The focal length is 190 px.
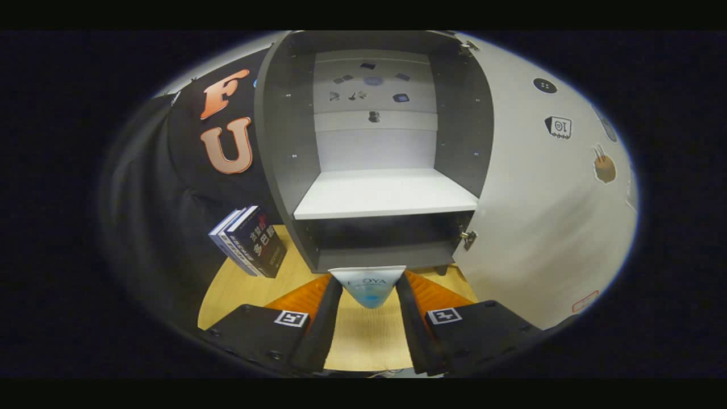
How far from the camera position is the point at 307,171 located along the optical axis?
43.1 cm

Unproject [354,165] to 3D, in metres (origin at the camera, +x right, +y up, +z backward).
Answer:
(-0.045, 0.166, -0.565)

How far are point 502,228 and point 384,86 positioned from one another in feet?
1.73

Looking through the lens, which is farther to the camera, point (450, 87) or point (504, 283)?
point (450, 87)

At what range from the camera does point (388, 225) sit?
575 mm

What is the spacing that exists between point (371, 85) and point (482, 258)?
1.944ft

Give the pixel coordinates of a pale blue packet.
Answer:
[369, 283]

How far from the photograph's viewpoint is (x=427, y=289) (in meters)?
0.11

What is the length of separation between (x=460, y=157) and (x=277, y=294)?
24.91 inches

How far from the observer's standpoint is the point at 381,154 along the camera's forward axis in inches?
21.68

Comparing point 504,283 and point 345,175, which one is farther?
point 345,175

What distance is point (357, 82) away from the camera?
0.42 meters

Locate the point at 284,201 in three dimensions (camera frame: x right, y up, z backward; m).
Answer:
(-0.145, 0.020, -0.298)

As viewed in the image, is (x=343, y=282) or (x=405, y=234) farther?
(x=405, y=234)

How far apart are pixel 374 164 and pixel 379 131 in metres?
0.12

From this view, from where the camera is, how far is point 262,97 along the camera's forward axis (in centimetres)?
19.1

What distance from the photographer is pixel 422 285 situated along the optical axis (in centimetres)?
12.0

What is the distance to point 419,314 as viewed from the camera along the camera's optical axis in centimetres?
8.5
